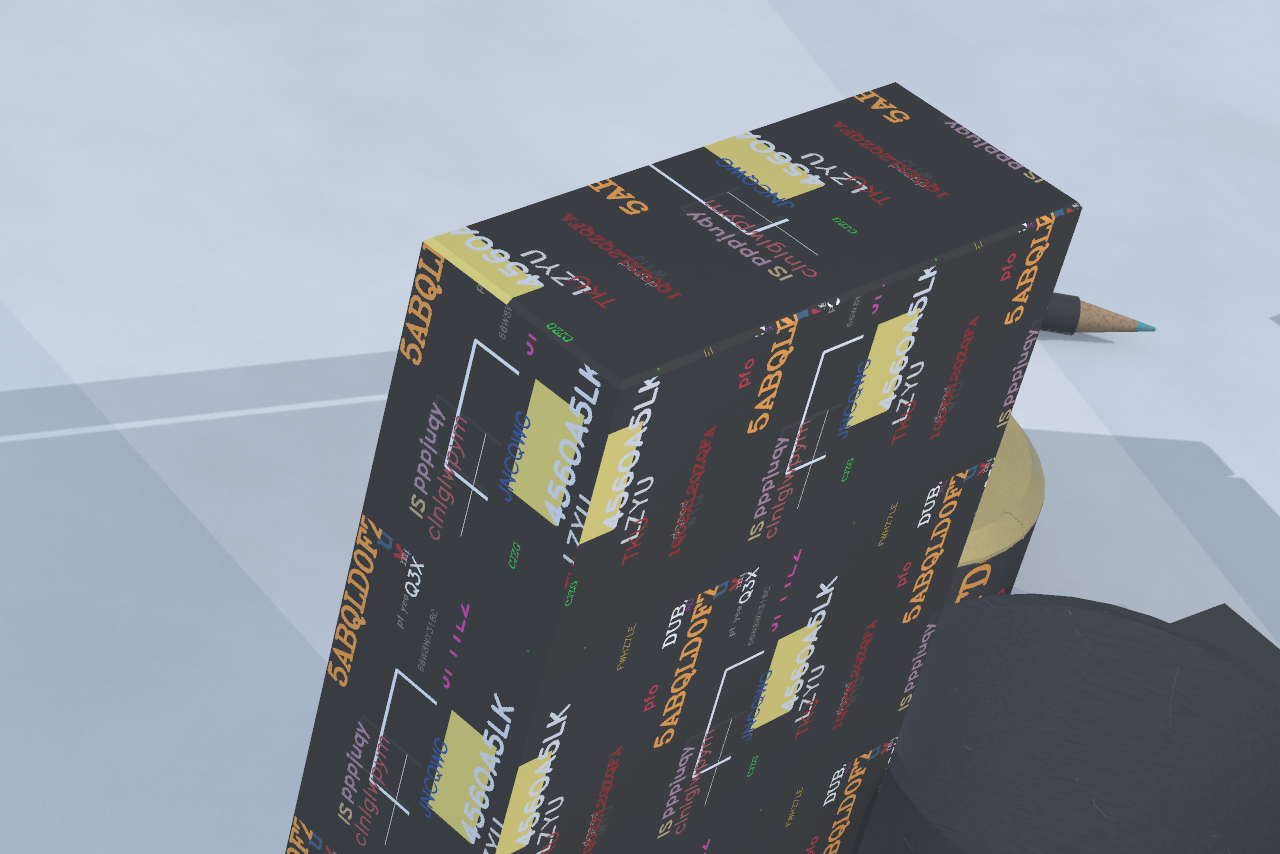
**what depth is the point at <1052, 599> at
I need it in millimeters. Digits only.**
599

**Which sits further from the lens, the point at <1048, 693> or the point at <933, 199>?**
point at <1048, 693>

**How much distance lies between the point at <1052, 599> and the point at <489, 789>, point to point? I need it in millimeters. Digits only.**
160

**From where the camera sits, does the point at <908, 621> lie nearer than the point at <332, 625>?**
Yes.

**the depth at the point at <489, 789>? I need it in millimeters. Digits only.**
469

